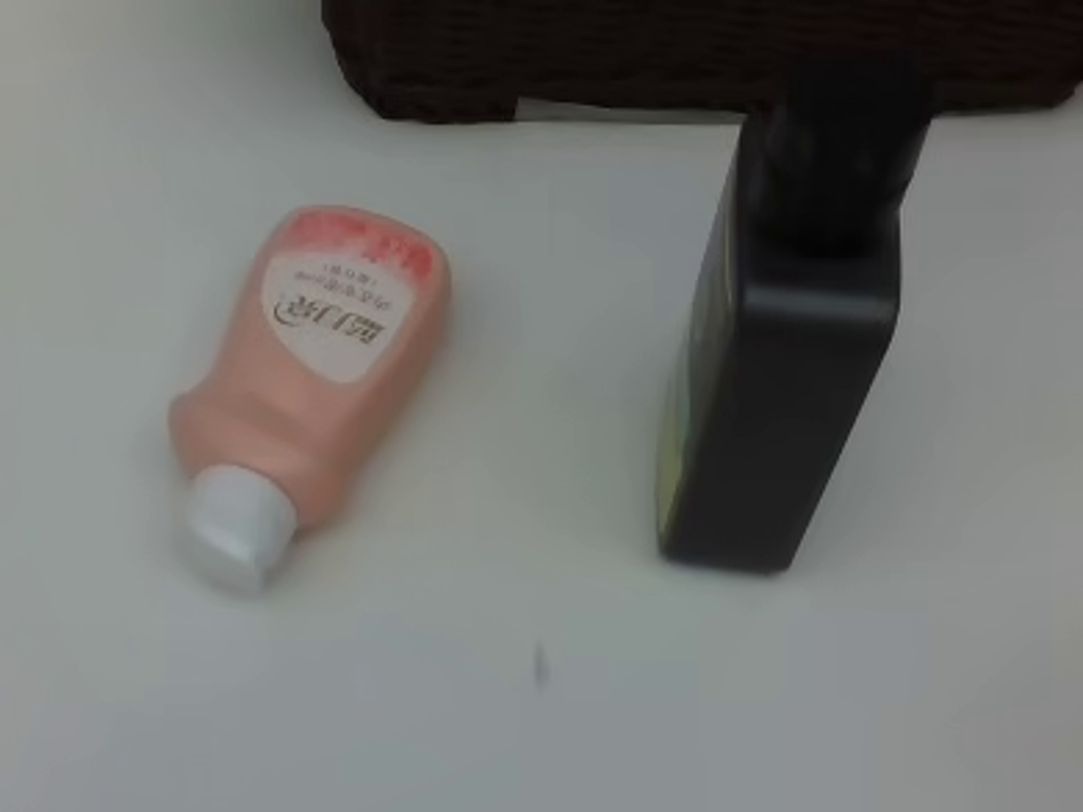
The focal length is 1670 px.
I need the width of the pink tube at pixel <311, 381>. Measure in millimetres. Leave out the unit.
48
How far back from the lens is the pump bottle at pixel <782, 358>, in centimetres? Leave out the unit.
35.6
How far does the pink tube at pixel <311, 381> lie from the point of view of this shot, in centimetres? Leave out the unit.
42.7
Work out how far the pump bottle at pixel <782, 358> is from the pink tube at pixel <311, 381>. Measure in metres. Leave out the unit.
0.124
